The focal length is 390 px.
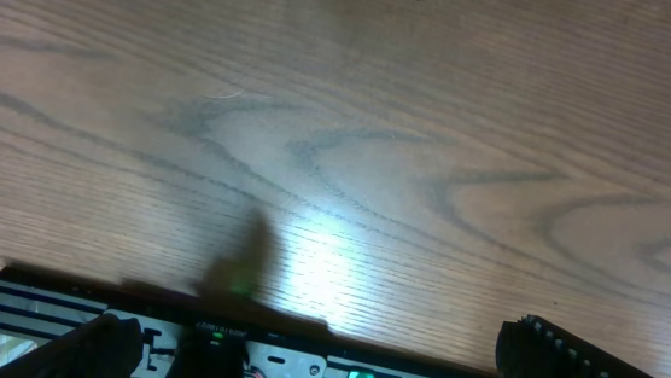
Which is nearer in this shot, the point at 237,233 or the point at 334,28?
the point at 334,28

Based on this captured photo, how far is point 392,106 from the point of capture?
0.301 meters

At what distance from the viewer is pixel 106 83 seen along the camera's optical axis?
29.2cm

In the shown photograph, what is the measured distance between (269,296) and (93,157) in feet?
0.618

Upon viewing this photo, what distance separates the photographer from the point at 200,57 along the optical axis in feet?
0.944

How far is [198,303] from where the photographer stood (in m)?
0.354

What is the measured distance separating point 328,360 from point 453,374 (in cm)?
12.1

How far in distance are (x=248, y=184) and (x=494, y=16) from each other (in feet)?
0.725

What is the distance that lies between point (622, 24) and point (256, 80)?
0.265m

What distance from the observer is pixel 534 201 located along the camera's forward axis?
32.6 centimetres

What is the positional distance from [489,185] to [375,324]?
0.160m

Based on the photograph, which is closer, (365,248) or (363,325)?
(365,248)

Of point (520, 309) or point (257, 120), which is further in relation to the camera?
point (520, 309)

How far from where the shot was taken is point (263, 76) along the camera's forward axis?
29.3cm

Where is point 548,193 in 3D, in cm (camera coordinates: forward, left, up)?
(32.5, -17.3, -0.4)

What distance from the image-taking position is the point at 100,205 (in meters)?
0.323

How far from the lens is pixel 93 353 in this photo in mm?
78

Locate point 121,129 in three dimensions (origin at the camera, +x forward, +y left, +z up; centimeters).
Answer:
(30.3, 16.9, 4.7)

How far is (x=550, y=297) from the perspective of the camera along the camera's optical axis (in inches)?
13.99

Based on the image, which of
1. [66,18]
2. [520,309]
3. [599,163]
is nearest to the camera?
[66,18]

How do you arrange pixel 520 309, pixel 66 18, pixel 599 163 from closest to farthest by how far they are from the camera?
pixel 66 18
pixel 599 163
pixel 520 309

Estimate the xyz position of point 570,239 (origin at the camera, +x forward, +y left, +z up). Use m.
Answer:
(0.337, -0.199, -0.043)

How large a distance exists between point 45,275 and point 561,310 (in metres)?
0.472
